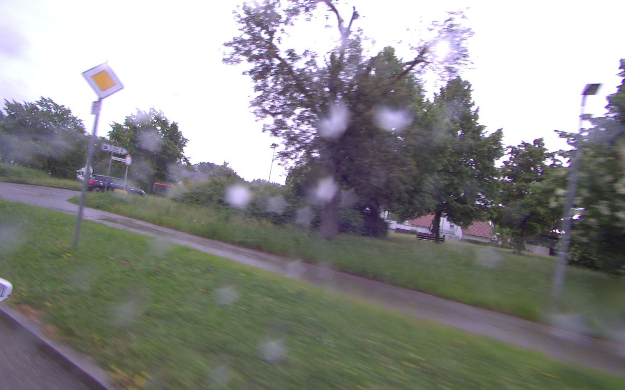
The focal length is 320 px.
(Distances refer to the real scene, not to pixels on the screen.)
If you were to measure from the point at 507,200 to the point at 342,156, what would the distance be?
25.0m

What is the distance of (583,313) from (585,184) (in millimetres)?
3331

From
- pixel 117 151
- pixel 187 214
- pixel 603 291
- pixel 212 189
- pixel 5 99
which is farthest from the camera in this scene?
pixel 5 99

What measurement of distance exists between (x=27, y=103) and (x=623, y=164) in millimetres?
45025

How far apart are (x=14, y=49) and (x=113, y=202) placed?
9.83m

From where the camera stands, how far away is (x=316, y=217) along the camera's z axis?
12831 mm

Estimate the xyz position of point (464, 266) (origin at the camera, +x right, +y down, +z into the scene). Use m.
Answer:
(3.60, 1.45, 7.66)

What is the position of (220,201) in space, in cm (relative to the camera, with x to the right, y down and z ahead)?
(-385, -6, 1321)

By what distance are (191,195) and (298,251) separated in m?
7.81

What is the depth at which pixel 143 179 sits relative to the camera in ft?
105

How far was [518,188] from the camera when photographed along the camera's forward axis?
2583 centimetres

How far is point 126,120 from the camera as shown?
33131mm

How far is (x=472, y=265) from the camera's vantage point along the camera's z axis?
30.6 feet

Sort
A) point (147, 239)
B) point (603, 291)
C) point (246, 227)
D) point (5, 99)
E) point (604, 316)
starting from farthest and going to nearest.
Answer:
point (5, 99) > point (246, 227) > point (603, 291) > point (147, 239) > point (604, 316)

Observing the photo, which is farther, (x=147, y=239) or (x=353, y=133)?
(x=353, y=133)

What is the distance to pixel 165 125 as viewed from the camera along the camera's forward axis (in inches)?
1355

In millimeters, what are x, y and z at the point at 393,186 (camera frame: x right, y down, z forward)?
(2138, -446, 8592)

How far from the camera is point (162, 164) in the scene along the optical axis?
1499 inches

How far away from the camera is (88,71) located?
188 inches

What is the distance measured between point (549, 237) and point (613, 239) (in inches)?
1648

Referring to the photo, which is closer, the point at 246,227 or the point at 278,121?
the point at 278,121

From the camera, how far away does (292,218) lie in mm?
12836

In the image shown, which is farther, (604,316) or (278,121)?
(278,121)
